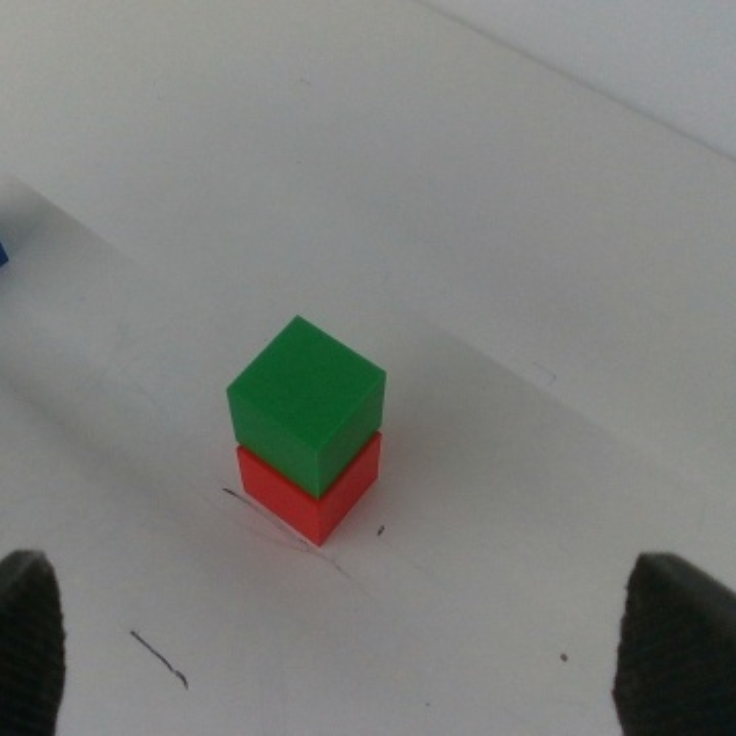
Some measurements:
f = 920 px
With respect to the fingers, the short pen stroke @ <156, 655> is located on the left.
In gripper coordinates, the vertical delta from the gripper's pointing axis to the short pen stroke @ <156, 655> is 8.4 inches down.
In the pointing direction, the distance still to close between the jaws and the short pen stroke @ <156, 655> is 10.6 inches.
